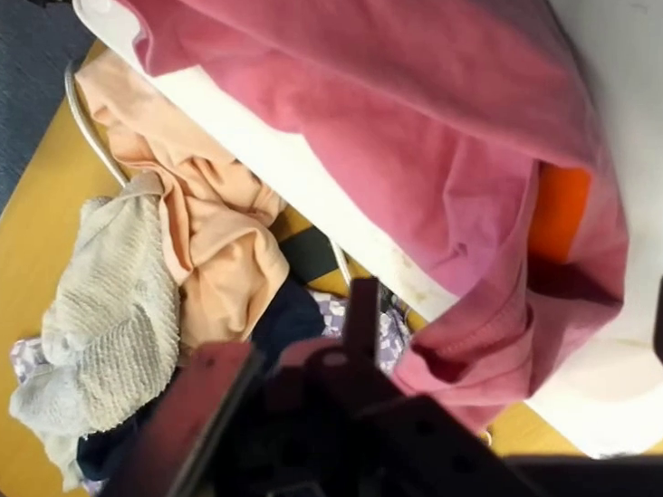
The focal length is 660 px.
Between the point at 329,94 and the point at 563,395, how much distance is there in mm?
174

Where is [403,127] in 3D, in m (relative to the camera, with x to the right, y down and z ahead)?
(0.030, -0.050, 0.273)

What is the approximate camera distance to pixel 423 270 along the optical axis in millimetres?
304

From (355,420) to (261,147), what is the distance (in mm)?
246

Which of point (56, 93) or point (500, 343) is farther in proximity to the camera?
point (56, 93)

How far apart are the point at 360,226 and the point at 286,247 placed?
194 millimetres

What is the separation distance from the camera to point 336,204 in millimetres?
325

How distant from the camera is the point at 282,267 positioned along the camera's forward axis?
0.49 metres

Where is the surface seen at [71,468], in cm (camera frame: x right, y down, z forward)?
(-24.0, 20.5, 65.4)

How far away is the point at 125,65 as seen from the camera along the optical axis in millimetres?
498

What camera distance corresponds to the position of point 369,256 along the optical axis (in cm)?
32.6

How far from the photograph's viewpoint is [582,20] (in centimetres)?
25.1

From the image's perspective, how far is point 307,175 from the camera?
1.071 ft

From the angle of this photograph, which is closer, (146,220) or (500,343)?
(500,343)

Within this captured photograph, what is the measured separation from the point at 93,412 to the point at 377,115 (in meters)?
0.33

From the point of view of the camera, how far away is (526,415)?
0.48 meters

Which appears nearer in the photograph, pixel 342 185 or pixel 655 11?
pixel 655 11
